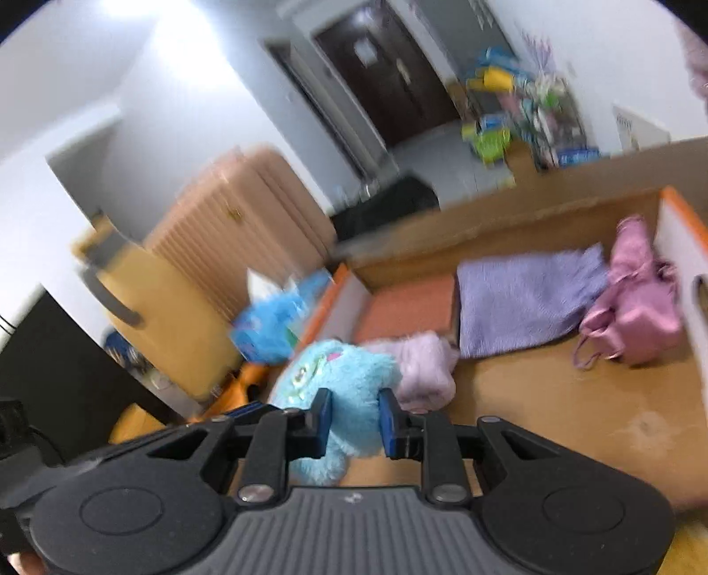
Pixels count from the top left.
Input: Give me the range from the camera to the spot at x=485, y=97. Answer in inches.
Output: 83.3 inches
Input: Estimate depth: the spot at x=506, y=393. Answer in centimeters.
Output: 22.0 centimeters
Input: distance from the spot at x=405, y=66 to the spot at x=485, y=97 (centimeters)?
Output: 193.4 centimeters
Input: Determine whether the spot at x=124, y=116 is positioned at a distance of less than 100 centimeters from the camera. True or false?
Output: false
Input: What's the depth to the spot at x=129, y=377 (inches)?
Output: 18.1 inches
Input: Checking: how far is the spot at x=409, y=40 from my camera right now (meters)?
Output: 3.017 meters
